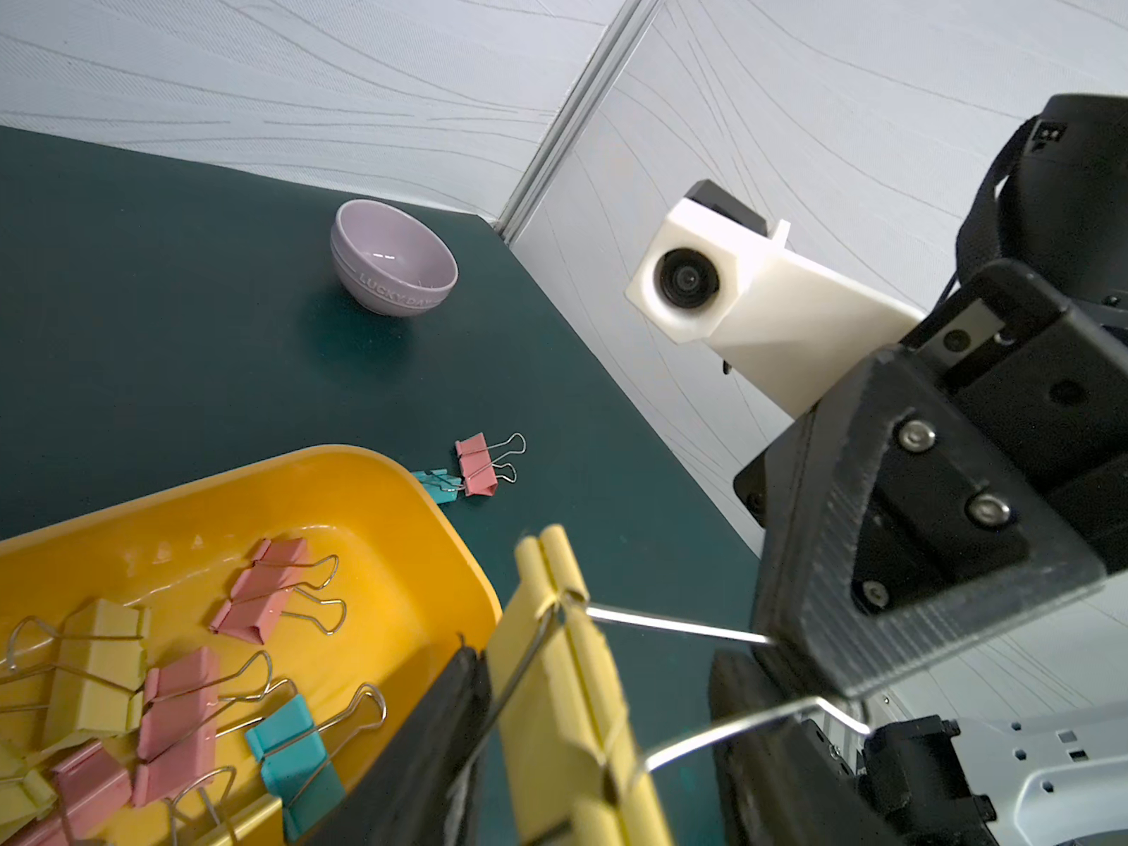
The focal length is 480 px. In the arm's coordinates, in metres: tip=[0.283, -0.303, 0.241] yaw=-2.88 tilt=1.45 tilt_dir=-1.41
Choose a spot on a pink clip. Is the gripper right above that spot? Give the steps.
Pink clip: pixel (477, 464)
Where the gripper would land: below the picture
Gap right in the picture ≈ 0.023 m
Gap up in the picture ≈ 0.261 m
Picture right, in the arm's axes = (cos(yaw), sin(yaw)) = (cos(-2.88), sin(-2.88)) = (-0.966, -0.259)
Picture up, in the arm's axes = (-sin(yaw), cos(yaw)) = (0.259, -0.966)
Move = gap right · picture right + gap up · picture up = 0.023 · (-0.966, -0.259) + 0.261 · (0.259, -0.966) = (0.045, -0.258) m
New position = tip + move = (0.283, -0.303) + (0.045, -0.258) = (0.328, -0.561) m
Distance to move = √(0.045² + (-0.258)²) = 0.262 m
Lined up (within 0.02 m)? 0.262 ≥ 0.02, so no
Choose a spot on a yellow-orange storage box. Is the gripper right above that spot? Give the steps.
Yellow-orange storage box: pixel (374, 499)
Where the gripper would land: below the picture
Gap right in the picture ≈ -0.041 m
Gap up in the picture ≈ 0.162 m
Picture right, in the arm's axes = (cos(yaw), sin(yaw)) = (cos(-2.88), sin(-2.88)) = (-0.966, -0.259)
Picture up, in the arm's axes = (-sin(yaw), cos(yaw)) = (0.259, -0.966)
Move = gap right · picture right + gap up · picture up = -0.041 · (-0.966, -0.259) + 0.162 · (0.259, -0.966) = (0.082, -0.146) m
New position = tip + move = (0.283, -0.303) + (0.082, -0.146) = (0.365, -0.449) m
Distance to move = √(0.082² + (-0.146)²) = 0.167 m
Lined up (within 0.02 m)? 0.167 ≥ 0.02, so no
